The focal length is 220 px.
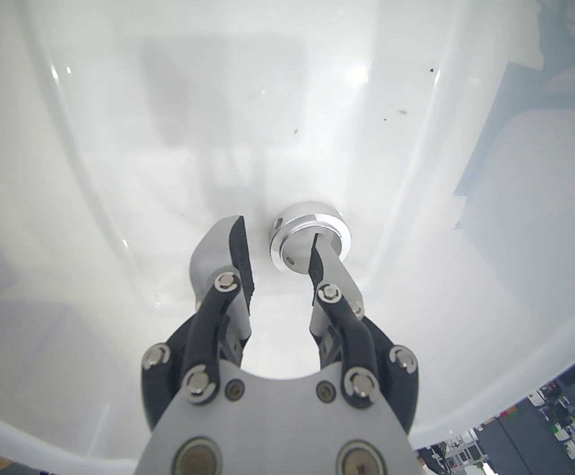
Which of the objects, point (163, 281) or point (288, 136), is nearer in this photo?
point (288, 136)

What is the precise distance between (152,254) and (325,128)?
0.125 meters

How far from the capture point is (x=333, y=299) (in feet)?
0.283

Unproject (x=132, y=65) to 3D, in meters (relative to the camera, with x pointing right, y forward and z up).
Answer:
(-0.061, 0.082, 0.071)

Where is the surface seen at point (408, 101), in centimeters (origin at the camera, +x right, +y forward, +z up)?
(6.2, 9.9, 6.7)

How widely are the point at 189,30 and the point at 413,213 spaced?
0.151 metres

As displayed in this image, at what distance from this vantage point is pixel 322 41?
0.084 metres

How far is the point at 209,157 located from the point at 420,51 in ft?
0.352

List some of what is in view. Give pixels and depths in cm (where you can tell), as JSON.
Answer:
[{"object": "clear plastic tray", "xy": [405, 149]}, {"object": "silver shaft collar", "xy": [296, 225], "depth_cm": 11.9}]

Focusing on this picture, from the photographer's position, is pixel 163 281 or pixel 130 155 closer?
pixel 130 155

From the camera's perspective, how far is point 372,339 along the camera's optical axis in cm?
7.4

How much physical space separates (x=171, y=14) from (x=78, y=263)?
0.148 metres

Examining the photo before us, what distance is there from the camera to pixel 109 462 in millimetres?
90

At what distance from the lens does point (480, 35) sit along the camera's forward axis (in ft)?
0.275

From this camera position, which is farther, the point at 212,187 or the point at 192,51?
the point at 212,187

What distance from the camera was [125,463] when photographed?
92 mm

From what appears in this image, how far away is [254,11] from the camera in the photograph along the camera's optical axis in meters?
0.076

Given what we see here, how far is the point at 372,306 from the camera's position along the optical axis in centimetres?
19.2
